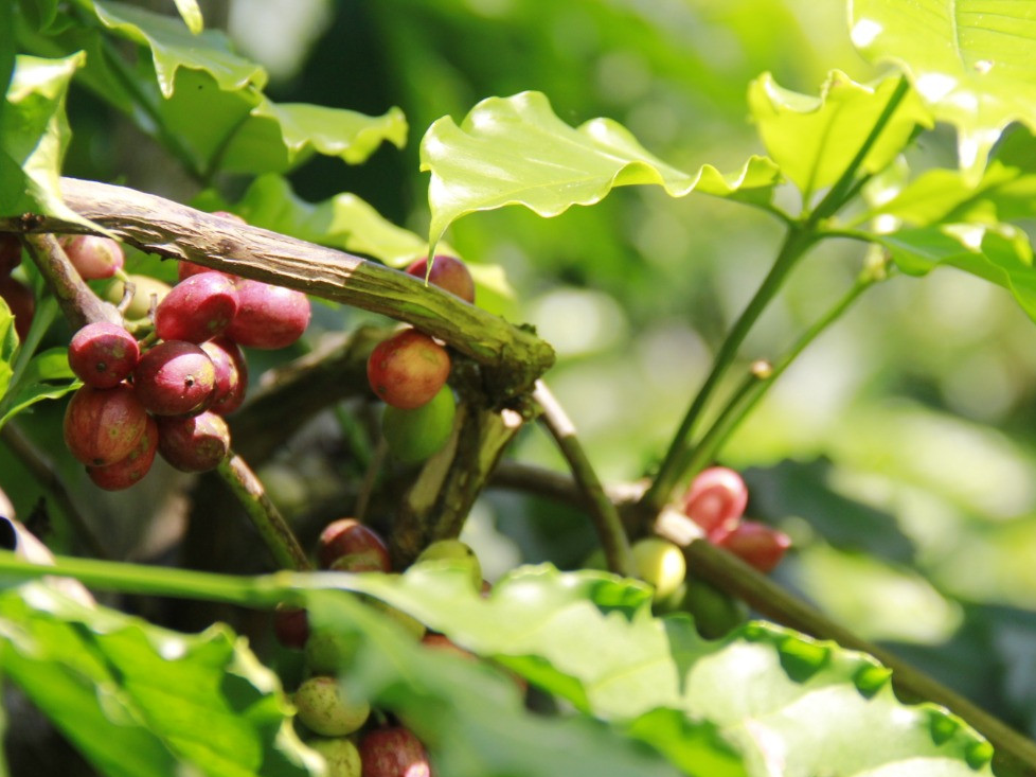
Tell me the distance from the camera to pixel (507, 350). Report lengths in centimeters. Use a full sentence.
As far as I can tell, pixel (507, 350) is 32.6 cm from the camera.

For this image, determine the depth of the green leaf at (777, 721). Report lengths in centimeters. Use a full sentence.
The green leaf at (777, 721) appears at a camera distance of 28.0 cm.

I want to know how far the cluster of coffee cherries at (342, 714) is from the camera. Report lengths in centimeters. Use a full sentence.
Measured from the camera, the cluster of coffee cherries at (342, 714) is 31.5 cm away.

